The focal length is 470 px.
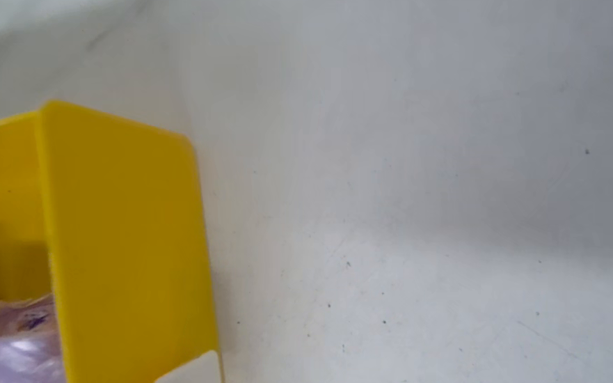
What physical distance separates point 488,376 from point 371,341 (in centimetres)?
3.9

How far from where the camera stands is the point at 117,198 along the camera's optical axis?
0.459 feet

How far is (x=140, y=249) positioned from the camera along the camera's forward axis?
0.145 meters

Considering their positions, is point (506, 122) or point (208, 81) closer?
point (506, 122)

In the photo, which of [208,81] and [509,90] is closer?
[509,90]

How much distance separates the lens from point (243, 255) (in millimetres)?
176

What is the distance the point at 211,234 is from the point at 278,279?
0.032 metres

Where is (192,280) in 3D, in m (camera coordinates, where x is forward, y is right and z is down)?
(0.167, -0.041, 0.031)

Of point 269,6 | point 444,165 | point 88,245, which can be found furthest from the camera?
point 269,6

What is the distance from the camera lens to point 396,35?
0.525 ft

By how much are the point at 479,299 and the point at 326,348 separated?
55 millimetres

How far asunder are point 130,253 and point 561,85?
13.6cm

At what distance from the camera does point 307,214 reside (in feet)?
0.550

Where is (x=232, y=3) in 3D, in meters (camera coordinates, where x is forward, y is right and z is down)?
(0.182, -0.027, -0.062)

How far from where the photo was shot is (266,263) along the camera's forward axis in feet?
0.567

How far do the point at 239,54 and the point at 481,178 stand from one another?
9.5 cm

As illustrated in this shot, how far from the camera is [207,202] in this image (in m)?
0.183

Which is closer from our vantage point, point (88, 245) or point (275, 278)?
point (88, 245)

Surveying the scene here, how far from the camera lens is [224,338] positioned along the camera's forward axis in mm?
178

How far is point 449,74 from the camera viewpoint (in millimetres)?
153

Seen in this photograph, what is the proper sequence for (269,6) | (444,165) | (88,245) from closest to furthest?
1. (88,245)
2. (444,165)
3. (269,6)

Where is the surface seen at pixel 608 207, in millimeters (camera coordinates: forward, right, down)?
(136, 88, 5)
